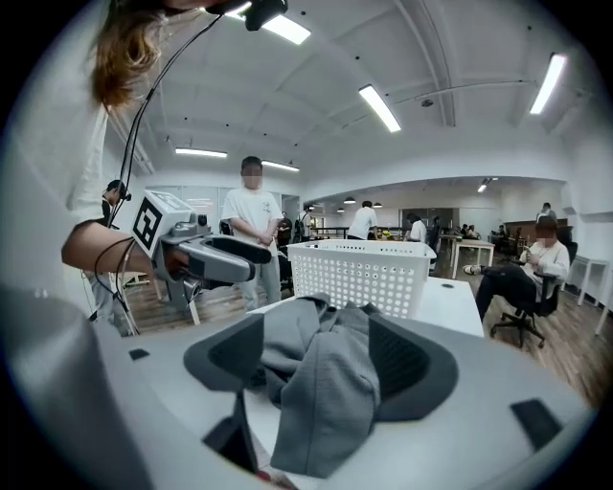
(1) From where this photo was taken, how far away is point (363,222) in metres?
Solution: I'd say 2.43 m.
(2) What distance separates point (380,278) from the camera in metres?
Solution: The depth is 0.26 m.
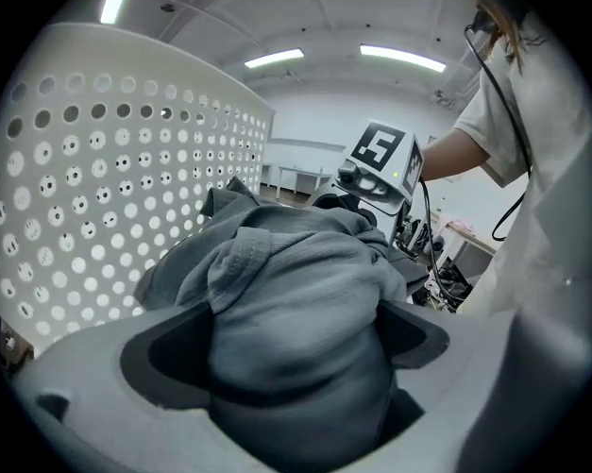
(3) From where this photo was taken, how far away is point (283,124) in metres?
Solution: I'd say 3.37 m.
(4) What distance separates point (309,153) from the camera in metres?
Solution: The depth is 3.58 m.
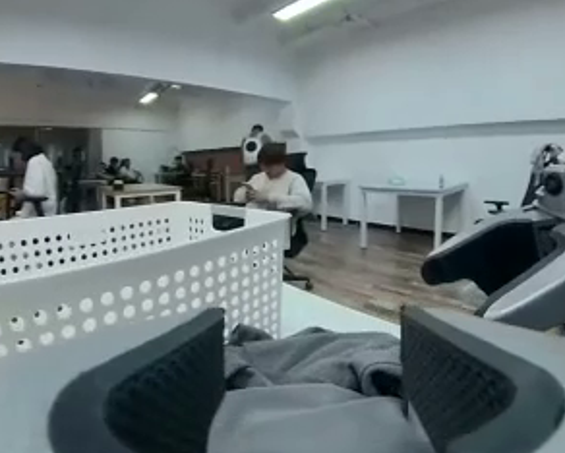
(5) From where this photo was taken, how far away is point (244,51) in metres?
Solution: I'd say 4.11 m.
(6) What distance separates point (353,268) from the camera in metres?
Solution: The depth is 3.02 m.
